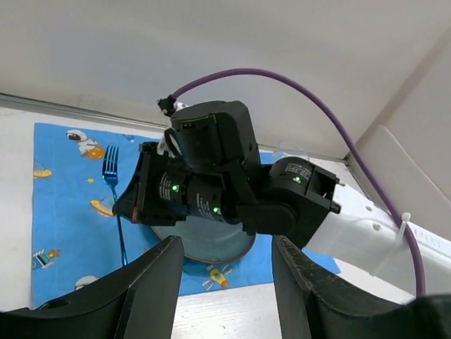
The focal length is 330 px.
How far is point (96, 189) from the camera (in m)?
0.545
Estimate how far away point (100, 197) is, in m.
0.538
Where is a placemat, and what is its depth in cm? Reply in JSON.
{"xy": [74, 244], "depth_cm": 46.6}
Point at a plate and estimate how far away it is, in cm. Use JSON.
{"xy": [212, 242], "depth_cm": 57.2}
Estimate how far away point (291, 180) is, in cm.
30.2
